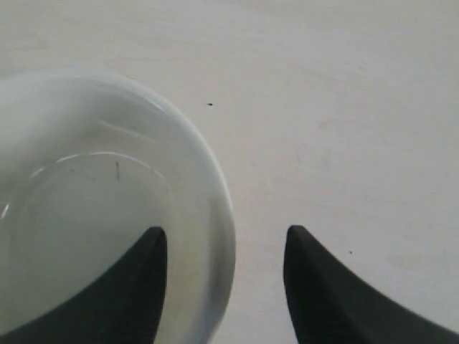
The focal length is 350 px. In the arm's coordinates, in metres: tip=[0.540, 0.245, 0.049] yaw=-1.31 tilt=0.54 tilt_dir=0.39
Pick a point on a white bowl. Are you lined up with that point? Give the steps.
White bowl: at (85, 215)
Going straight down, the gripper lands at: (232, 243)
Error right in the picture: about -0.069 m
Error up in the picture: about 0.011 m
Picture right, in the arm's axes = (cos(yaw), sin(yaw)) = (cos(-1.31), sin(-1.31)) = (0.258, -0.966)
Picture up, in the arm's axes = (-sin(yaw), cos(yaw)) = (0.966, 0.258)
Move = error right * picture right + error up * picture up = -0.069 * (0.258, -0.966) + 0.011 * (0.966, 0.258) = (-0.007, 0.069) m
Goal = tip + move = (0.540, 0.245) + (-0.007, 0.069) = (0.533, 0.314) m
Distance to move = sqrt((-0.007)^2 + 0.069^2) = 0.069 m
Lined up (within 0.02 m)? 0.069 >= 0.02, so no
